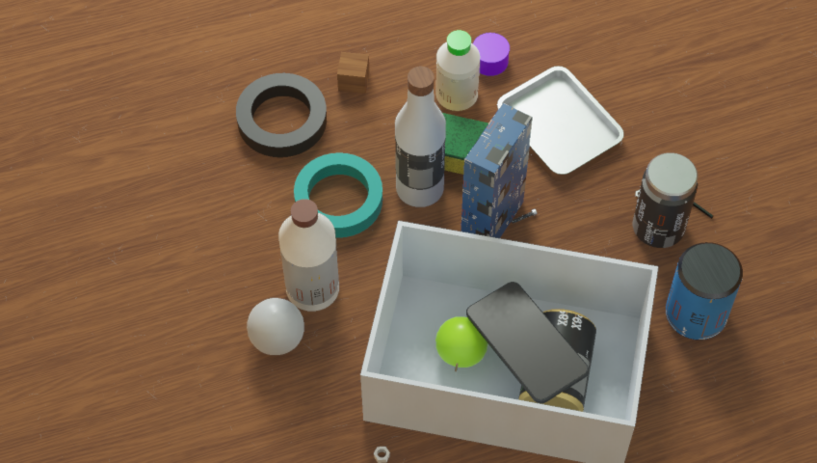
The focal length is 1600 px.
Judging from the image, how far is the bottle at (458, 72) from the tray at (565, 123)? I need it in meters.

0.16 metres or so.

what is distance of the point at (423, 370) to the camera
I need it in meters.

That's 1.87 metres.

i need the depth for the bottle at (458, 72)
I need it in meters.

Its depth is about 1.99 metres.

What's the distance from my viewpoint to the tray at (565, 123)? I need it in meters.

About 2.05 metres from the camera.

